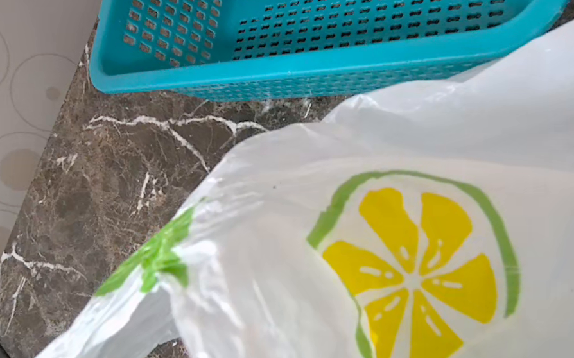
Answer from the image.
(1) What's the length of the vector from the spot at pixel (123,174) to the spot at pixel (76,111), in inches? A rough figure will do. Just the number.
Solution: 6
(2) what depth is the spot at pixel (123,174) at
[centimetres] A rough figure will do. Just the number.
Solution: 51
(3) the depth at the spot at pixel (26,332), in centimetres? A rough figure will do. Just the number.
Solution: 54
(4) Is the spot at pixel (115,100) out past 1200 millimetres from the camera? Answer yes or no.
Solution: no
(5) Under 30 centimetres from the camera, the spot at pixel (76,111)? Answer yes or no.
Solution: no
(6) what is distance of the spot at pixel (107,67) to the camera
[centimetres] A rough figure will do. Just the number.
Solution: 38
